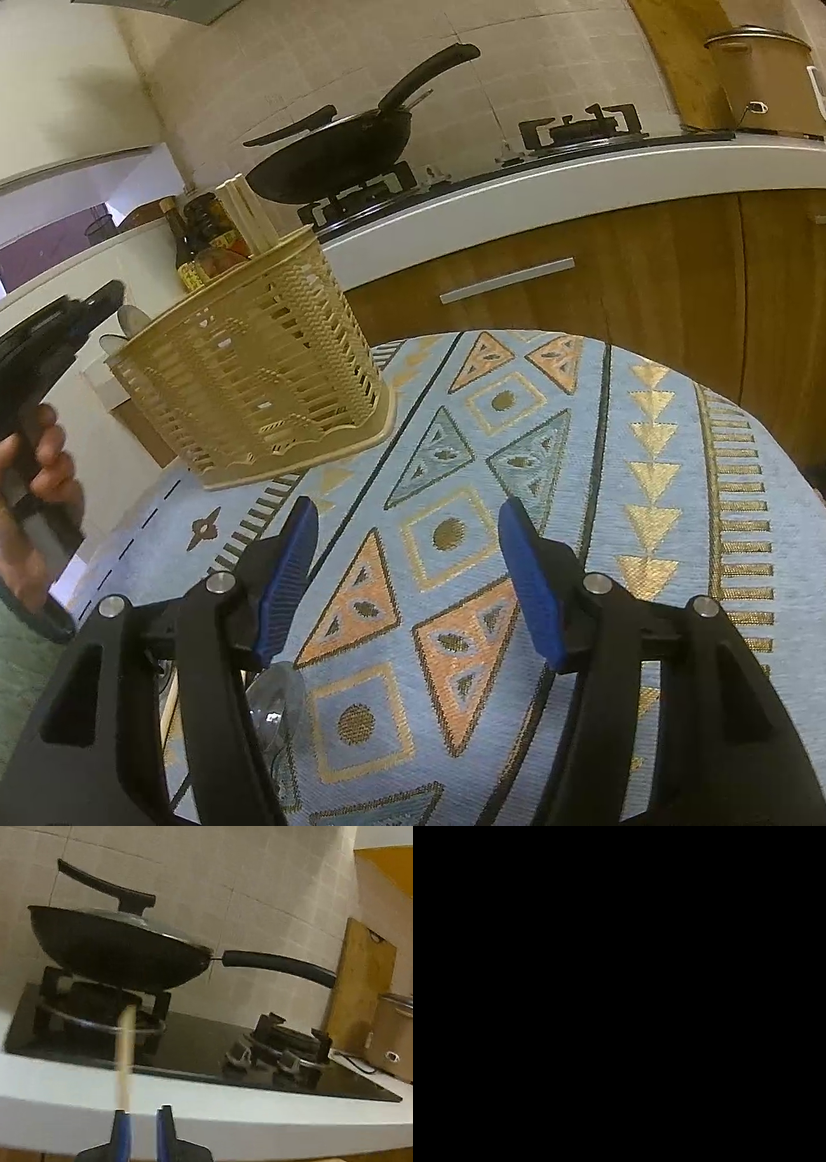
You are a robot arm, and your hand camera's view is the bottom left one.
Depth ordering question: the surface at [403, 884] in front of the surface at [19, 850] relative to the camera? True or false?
false

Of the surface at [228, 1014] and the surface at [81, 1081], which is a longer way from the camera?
the surface at [228, 1014]

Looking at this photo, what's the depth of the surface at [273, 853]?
0.995 meters

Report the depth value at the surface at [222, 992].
1.000 meters

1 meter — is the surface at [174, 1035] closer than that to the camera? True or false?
true

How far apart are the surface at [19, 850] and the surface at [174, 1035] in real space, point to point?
0.576 meters

